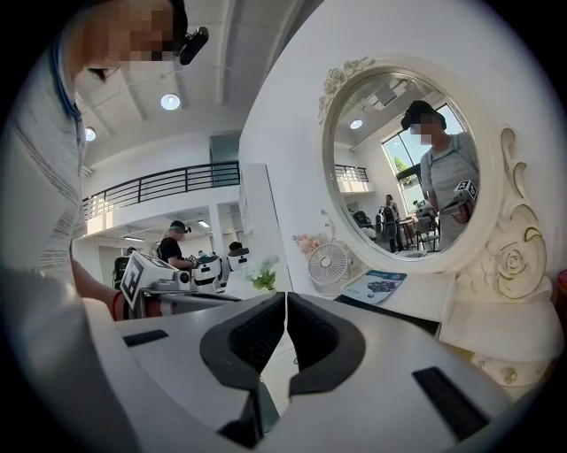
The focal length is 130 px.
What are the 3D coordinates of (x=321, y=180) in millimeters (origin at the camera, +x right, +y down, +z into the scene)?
(143, -196, 529)

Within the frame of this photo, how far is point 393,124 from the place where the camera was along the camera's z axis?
26.7cm

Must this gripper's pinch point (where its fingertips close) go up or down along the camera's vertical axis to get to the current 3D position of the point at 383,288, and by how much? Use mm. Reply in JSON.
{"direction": "down", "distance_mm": 89}

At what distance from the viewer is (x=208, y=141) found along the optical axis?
3667 mm

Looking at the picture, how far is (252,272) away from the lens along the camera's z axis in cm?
46.9

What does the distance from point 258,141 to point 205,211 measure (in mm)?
2850

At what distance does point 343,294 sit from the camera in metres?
0.31

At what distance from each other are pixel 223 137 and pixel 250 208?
13.827 ft

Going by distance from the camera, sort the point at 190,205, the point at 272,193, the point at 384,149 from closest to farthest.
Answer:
the point at 384,149 → the point at 272,193 → the point at 190,205

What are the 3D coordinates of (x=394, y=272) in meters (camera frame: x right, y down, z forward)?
(0.295, 0.123, 0.297)

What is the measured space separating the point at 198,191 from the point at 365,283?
13.778 feet

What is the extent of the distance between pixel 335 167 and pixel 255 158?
157.8cm

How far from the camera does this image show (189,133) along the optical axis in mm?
3367

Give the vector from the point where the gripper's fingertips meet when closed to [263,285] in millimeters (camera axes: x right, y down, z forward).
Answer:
(-88, 186, 411)

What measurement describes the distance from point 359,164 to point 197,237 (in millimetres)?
5540

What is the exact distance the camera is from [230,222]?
368.4 centimetres

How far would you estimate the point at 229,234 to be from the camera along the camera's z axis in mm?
3621

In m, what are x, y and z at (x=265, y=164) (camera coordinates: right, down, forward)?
(-0.230, -0.681, 1.354)

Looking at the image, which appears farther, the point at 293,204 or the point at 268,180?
the point at 268,180

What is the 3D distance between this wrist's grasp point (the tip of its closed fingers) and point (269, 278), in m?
0.45

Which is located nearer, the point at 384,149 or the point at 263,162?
the point at 384,149

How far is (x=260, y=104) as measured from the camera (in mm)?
1221

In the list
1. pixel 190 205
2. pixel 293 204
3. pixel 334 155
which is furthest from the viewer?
pixel 190 205

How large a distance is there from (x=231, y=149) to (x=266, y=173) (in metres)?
3.58

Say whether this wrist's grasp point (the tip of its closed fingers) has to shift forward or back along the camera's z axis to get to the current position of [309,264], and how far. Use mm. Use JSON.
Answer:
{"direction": "forward", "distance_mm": 384}

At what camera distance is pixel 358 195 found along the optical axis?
0.46 meters
